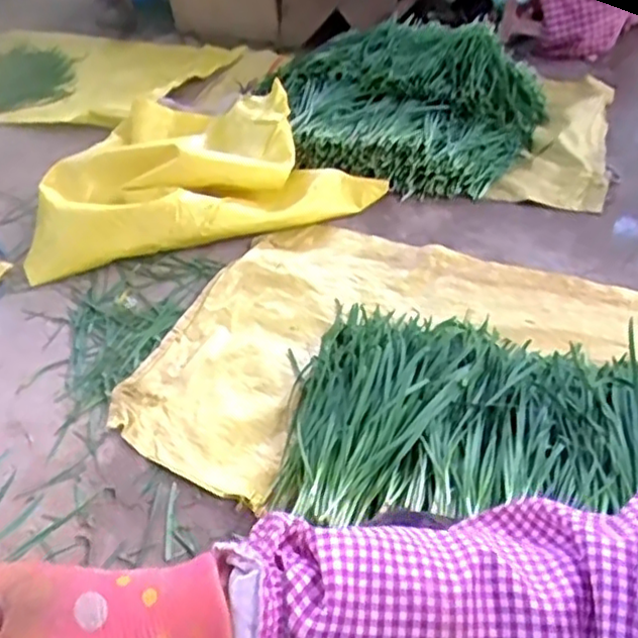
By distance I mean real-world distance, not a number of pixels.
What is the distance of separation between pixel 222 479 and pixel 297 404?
5.62 inches

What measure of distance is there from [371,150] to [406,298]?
0.355 metres

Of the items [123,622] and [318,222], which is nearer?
[123,622]

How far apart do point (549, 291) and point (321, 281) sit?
37.3 cm

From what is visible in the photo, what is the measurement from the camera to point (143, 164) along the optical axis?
1.212 meters

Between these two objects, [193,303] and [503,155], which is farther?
[503,155]

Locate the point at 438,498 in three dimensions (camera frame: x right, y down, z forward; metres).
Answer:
(0.128, 0.192, 0.713)

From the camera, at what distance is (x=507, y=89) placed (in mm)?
1360

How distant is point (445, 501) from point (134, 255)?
29.18 inches

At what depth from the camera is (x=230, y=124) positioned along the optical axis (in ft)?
4.513

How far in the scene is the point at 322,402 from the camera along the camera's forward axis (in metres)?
0.875

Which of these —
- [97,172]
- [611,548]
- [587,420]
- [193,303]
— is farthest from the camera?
[97,172]

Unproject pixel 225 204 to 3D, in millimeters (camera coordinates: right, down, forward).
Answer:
(-166, -204, 1202)

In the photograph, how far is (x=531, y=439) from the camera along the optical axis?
2.608 feet

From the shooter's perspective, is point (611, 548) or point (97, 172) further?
point (97, 172)

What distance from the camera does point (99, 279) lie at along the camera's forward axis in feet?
3.855

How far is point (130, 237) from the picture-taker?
45.73 inches

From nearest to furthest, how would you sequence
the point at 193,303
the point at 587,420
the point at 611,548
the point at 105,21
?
the point at 611,548, the point at 587,420, the point at 193,303, the point at 105,21

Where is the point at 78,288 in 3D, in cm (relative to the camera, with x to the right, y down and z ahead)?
(-41.6, -5.3, 116.3)

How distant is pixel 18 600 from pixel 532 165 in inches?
50.12

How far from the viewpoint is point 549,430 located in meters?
0.801

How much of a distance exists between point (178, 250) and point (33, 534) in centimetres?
57.5

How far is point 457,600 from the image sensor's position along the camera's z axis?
295 millimetres
